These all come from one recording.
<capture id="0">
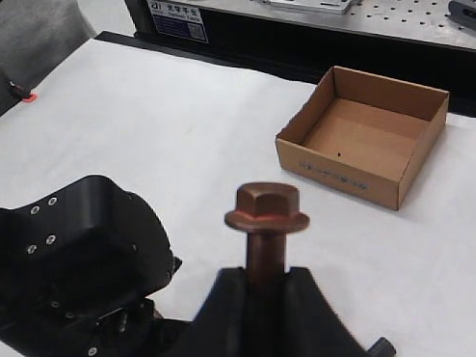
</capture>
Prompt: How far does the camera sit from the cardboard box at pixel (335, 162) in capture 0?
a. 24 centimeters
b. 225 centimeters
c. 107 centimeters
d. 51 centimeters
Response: d.

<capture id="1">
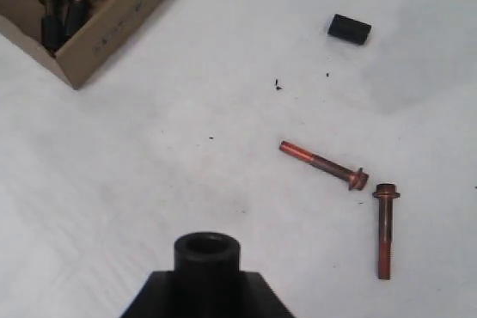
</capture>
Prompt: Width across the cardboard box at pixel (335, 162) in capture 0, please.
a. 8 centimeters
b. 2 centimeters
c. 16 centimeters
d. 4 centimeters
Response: c.

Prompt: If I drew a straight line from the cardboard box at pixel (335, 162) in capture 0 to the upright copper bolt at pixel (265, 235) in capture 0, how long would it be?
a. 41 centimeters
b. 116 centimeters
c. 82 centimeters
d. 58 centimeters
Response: a.

